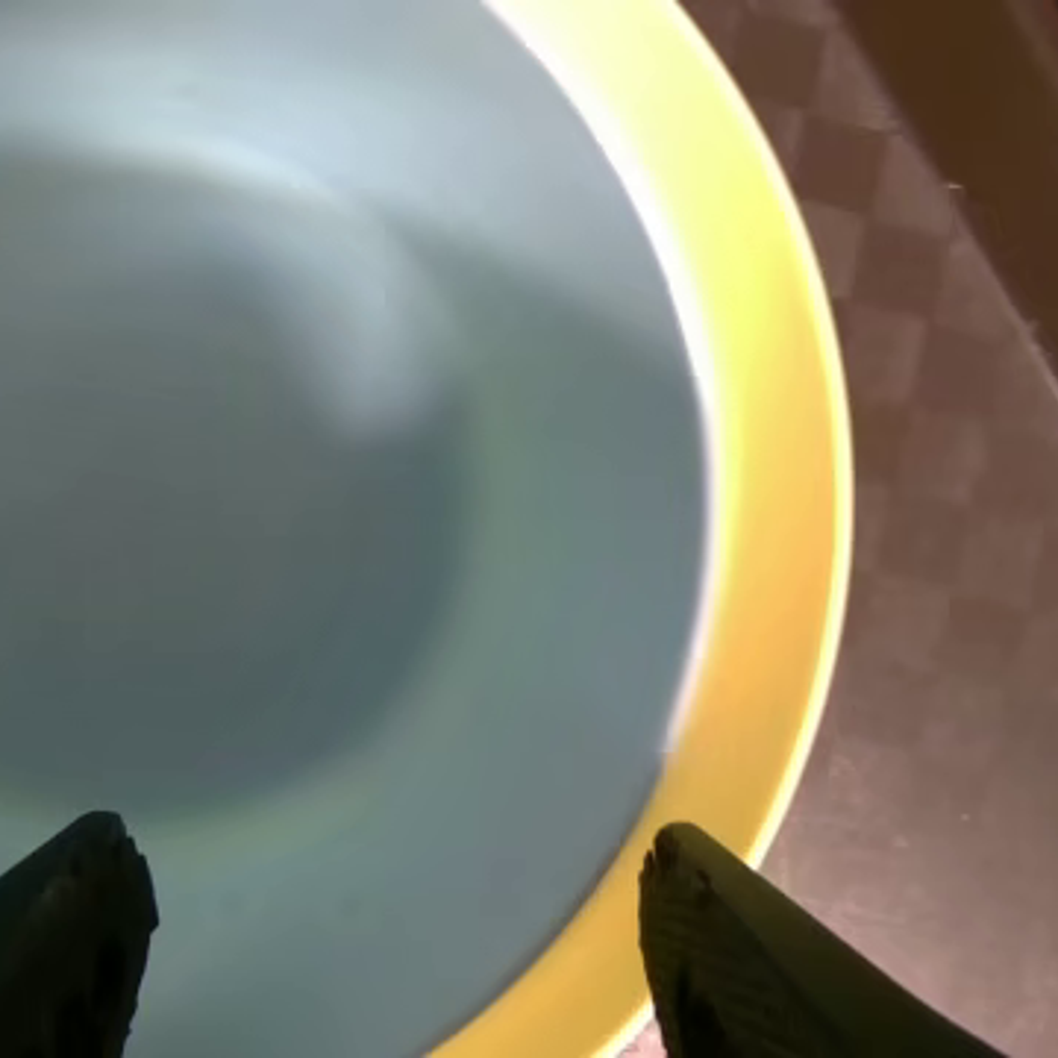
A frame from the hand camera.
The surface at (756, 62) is 0.000 m above the table.
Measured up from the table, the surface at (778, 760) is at 0.020 m.
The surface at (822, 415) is 0.018 m above the table.
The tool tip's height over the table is 0.038 m.
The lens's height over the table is 0.132 m.
